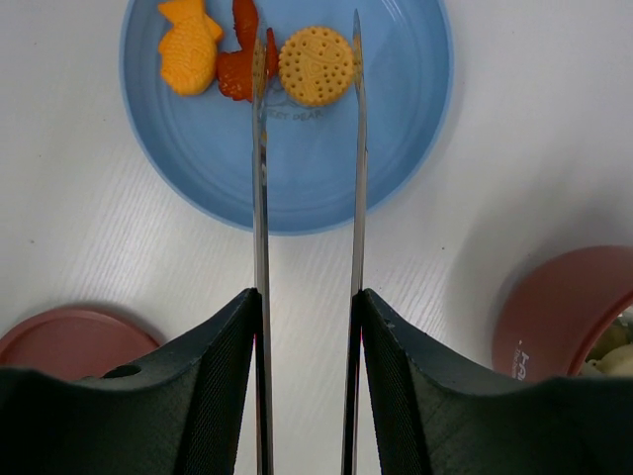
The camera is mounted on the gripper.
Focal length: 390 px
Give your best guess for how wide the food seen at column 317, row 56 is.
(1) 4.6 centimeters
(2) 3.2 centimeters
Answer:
1
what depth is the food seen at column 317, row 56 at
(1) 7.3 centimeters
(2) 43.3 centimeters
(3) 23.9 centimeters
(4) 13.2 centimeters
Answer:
3
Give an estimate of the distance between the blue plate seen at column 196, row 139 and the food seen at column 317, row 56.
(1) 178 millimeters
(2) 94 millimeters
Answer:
2
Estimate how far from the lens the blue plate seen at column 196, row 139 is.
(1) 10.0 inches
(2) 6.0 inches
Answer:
1
